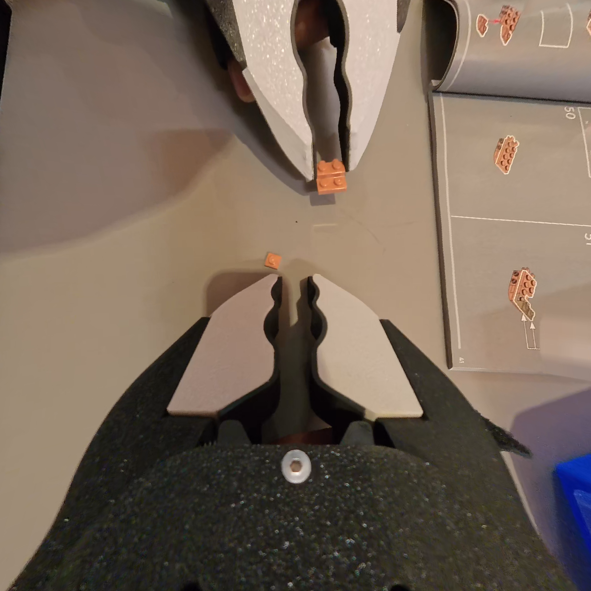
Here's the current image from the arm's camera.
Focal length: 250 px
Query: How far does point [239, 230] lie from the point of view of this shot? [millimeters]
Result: 153 mm
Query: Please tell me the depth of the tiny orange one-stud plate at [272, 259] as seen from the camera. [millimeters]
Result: 146 mm
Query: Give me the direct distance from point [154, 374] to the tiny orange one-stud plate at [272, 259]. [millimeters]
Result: 90 mm
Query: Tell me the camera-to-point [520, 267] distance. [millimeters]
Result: 153 mm
